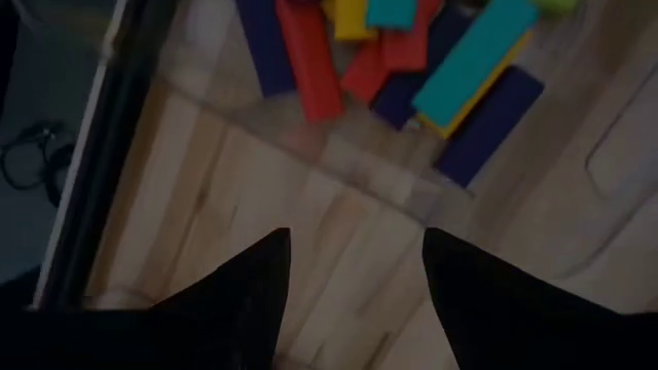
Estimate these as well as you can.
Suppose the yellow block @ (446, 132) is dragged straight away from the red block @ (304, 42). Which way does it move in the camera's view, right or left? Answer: right
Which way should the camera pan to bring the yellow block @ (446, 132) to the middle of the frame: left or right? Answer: right
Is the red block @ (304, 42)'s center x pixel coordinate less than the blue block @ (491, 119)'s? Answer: yes
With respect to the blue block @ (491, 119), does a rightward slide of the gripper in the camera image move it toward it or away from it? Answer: toward it
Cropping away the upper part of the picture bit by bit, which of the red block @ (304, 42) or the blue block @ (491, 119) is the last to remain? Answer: the blue block
